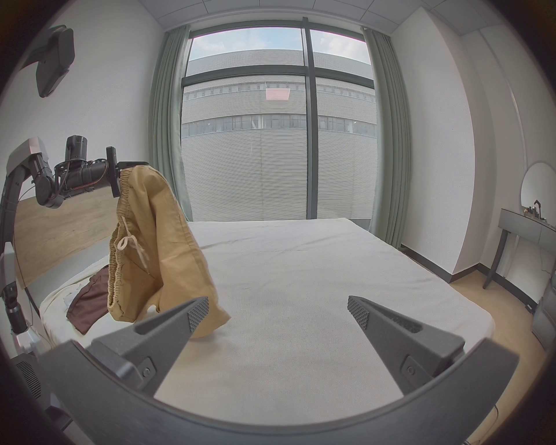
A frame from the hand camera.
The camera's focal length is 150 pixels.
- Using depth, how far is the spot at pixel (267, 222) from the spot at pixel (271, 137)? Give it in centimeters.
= 86
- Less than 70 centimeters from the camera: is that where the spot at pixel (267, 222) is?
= no
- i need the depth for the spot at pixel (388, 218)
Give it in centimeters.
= 139
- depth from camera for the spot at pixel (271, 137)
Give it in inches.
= 55
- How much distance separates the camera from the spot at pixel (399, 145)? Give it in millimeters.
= 1188
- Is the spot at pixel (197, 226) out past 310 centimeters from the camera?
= no
